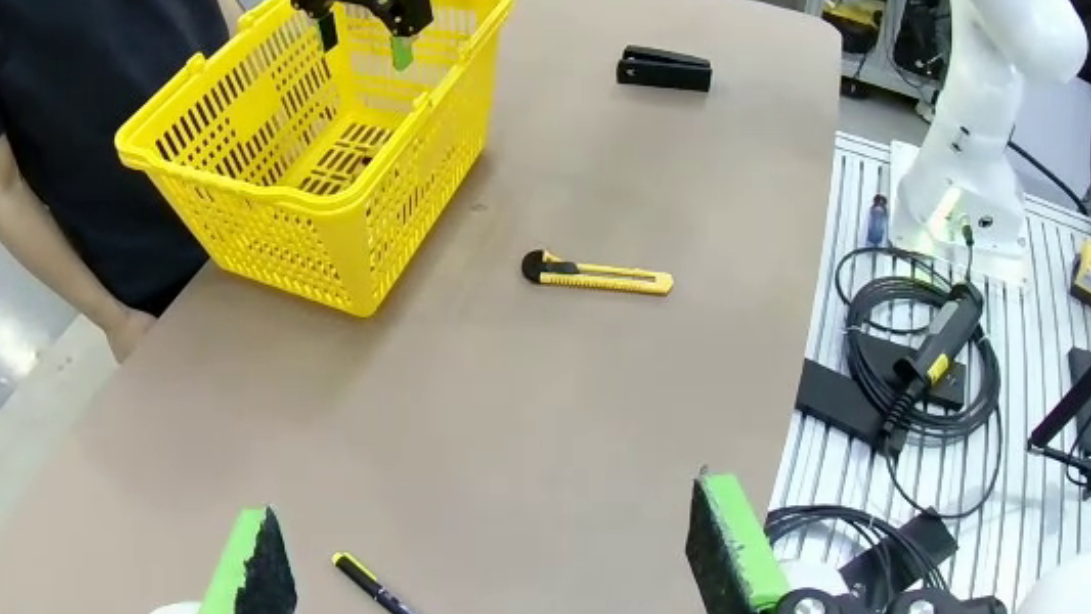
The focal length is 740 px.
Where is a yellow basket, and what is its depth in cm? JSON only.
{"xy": [312, 164], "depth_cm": 83.8}
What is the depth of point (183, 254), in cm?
89.9
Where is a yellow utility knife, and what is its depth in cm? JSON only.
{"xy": [549, 271], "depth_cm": 69.9}
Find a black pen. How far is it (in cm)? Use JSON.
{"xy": [348, 563], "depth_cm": 53.2}
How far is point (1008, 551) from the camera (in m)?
0.584
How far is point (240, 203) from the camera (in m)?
0.592
